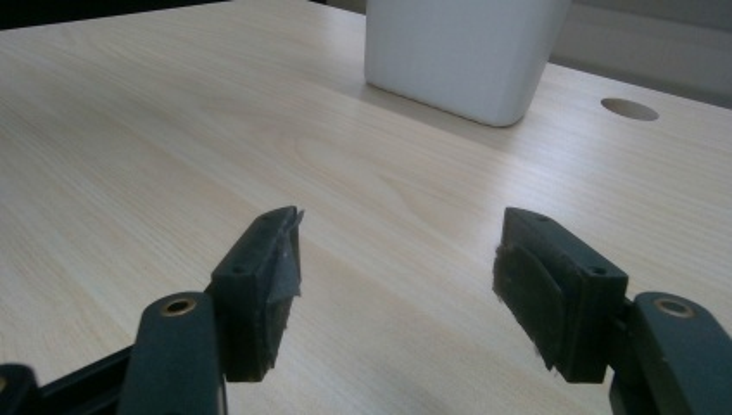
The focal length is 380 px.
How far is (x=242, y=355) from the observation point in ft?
0.224

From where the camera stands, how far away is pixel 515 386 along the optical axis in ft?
0.440

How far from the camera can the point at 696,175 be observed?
0.260 metres

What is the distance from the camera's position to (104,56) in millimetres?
349

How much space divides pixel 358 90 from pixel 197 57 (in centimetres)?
16.7

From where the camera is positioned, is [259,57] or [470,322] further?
[259,57]

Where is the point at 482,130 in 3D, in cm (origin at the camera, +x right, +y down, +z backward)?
(9.1, -5.9, -29.0)

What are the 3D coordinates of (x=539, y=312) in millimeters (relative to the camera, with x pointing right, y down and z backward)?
(38, 23, -81)

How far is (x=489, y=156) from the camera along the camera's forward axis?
26.0 centimetres

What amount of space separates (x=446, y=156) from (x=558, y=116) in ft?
0.451

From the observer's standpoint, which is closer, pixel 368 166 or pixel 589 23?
pixel 368 166

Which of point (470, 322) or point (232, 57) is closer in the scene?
point (470, 322)

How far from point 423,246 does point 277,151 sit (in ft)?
0.389

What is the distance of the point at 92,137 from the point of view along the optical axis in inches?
9.54

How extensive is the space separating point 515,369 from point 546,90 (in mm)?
316

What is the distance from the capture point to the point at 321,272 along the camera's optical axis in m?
0.170

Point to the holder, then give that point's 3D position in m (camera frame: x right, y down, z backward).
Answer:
(461, 52), at (0.070, -0.113, -0.273)

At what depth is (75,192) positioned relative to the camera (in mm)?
200
